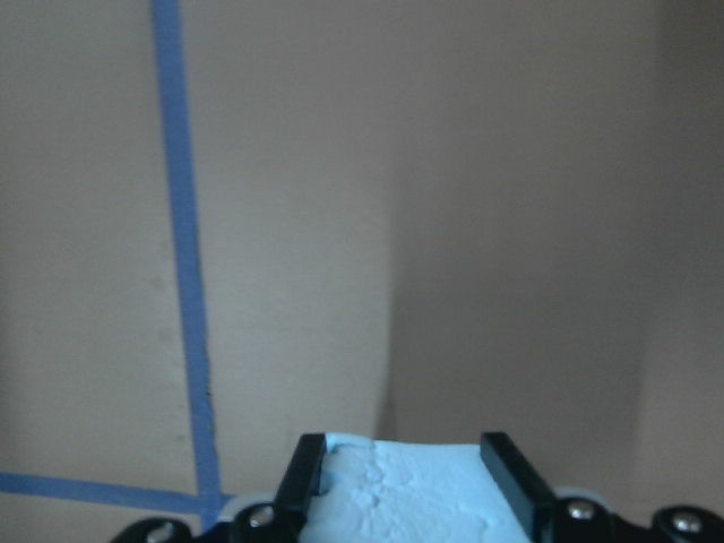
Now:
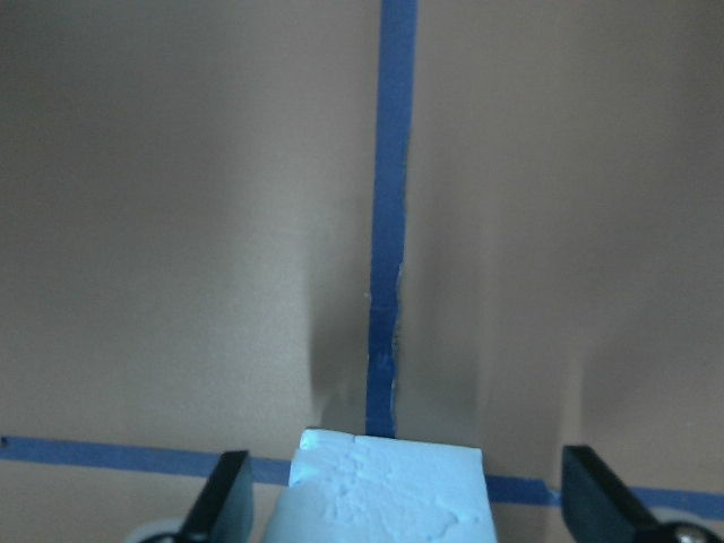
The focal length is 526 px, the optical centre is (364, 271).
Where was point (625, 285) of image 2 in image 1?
[368, 341]
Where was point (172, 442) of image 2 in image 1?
[35, 465]
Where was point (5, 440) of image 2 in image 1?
out of view
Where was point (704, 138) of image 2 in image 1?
[414, 224]
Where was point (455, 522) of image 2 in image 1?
moved
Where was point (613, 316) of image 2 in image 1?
[362, 366]
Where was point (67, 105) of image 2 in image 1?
out of view
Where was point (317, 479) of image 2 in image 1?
moved
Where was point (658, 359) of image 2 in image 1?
[402, 401]
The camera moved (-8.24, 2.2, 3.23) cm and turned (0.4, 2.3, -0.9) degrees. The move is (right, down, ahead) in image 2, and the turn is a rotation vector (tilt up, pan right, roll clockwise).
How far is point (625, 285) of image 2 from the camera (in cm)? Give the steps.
Same point in image 1: (368, 341)
Lens distortion: small
With the camera's turn undone = (368, 341) rotated by (-0.4, -2.3, 0.9) degrees = (346, 345)
Disparity in x = 346 - 625 = -279 px
Pixels from centre = 346 - 364 = -18 px
Depth = (focal length * move right - pixels from centre * move ahead) / disparity = (526 * (-8.24) - (-18) * 3.23) / (-279) = (-4334.24 - (-58.14)) / (-279) = -4276.1 / (-279) = 15.3 cm
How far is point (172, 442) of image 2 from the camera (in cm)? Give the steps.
Same point in image 1: (35, 465)
Lens distortion: small
With the camera's turn undone = (35, 465) rotated by (-0.4, -2.3, 0.9) degrees = (1, 469)
Disparity in x = 1 - 172 = -171 px
Pixels from centre = 1 - 364 = -363 px
Depth = (focal length * move right - pixels from centre * move ahead) / disparity = (526 * (-8.24) - (-363) * 3.23) / (-171) = (-4334.24 - (-1172.49)) / (-171) = -3161.75 / (-171) = 18.5 cm
